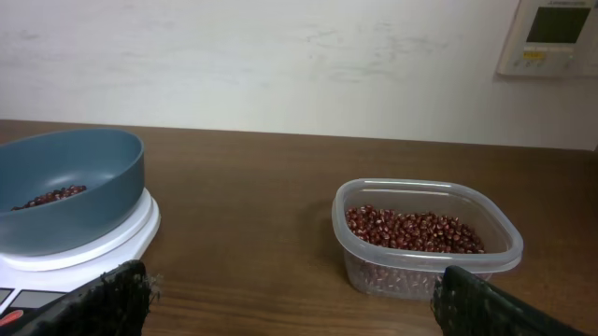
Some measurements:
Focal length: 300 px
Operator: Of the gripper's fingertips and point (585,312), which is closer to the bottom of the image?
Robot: Point (585,312).
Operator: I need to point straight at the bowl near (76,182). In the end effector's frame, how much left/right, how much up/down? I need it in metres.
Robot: 0.270 metres left, 0.097 metres down.
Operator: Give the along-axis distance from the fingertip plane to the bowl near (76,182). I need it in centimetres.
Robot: 25.2 centimetres.
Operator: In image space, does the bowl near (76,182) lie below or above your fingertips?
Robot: Above.
